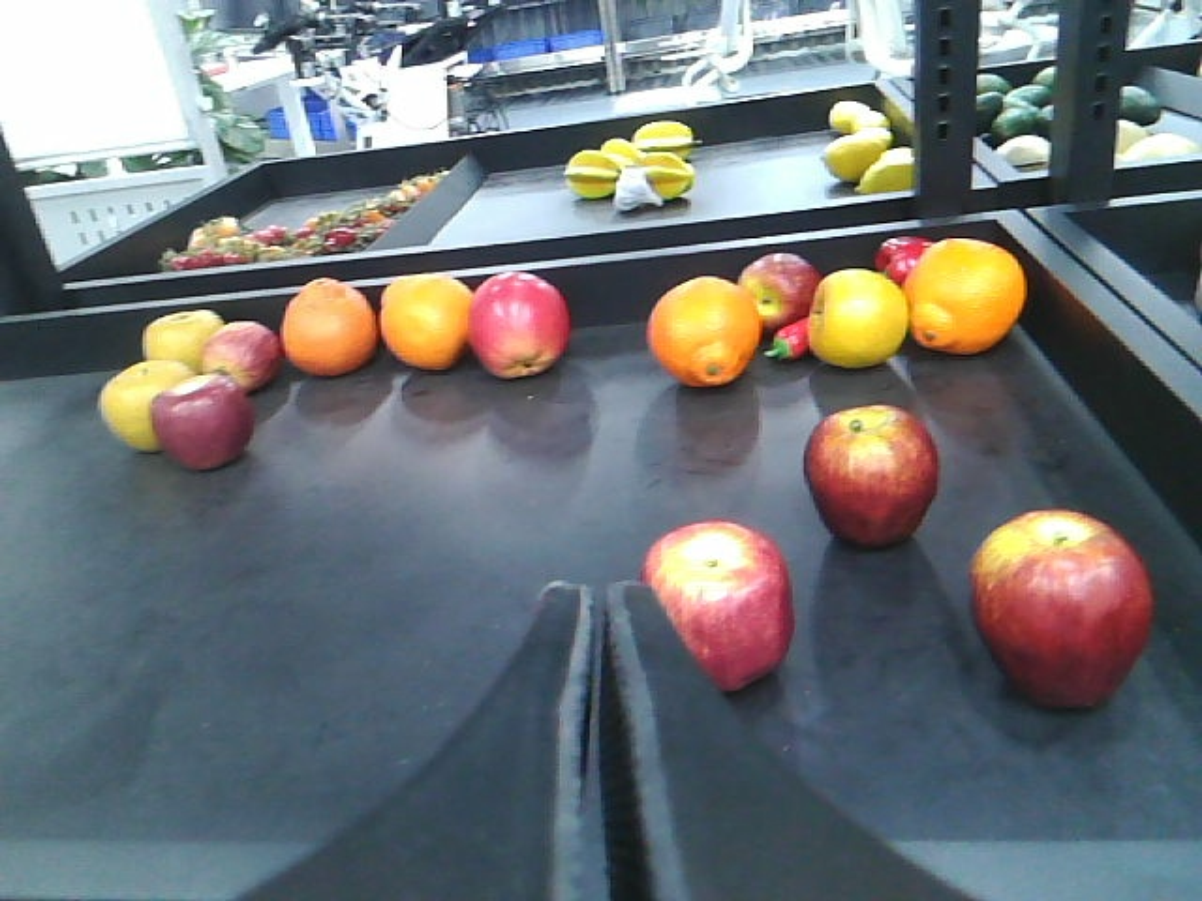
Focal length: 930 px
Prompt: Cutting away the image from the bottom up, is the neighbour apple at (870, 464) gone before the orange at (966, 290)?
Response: Yes.

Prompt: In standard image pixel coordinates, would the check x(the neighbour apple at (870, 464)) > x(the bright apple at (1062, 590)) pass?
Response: No.

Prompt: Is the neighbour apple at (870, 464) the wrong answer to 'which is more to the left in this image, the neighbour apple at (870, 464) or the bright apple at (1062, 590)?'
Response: No.

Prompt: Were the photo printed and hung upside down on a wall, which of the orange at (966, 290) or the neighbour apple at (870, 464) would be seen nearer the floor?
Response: The orange.

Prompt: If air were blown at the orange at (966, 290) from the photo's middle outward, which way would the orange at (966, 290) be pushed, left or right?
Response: Right.

